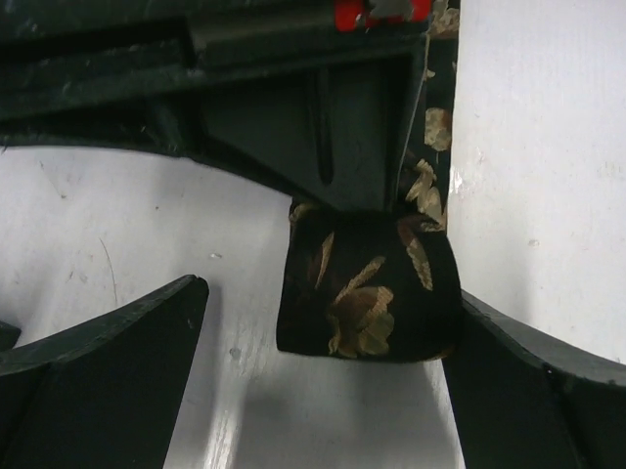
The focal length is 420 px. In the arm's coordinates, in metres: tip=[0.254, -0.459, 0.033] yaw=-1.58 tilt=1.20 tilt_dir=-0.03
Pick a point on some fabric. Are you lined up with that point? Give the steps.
Fabric: pixel (372, 302)
Spot straight below the gripper: (316, 287)
Error right in the picture: about 0.015 m
Error up in the picture: about -0.010 m
Picture right, in the arm's axes = (cos(yaw), sin(yaw)) = (cos(-1.58), sin(-1.58)) = (-0.009, -1.000)
Picture up, in the arm's axes = (-sin(yaw), cos(yaw)) = (1.000, -0.009)
Move = error right * picture right + error up * picture up = 0.015 * (-0.009, -1.000) + (-0.010) * (1.000, -0.009) = (-0.010, -0.015) m
New position = tip + move = (0.254, -0.459) + (-0.010, -0.015) = (0.244, -0.474) m
Distance to move = sqrt((-0.010)^2 + (-0.015)^2) = 0.018 m
Lined up (within 0.02 m)? 0.018 < 0.02, so yes
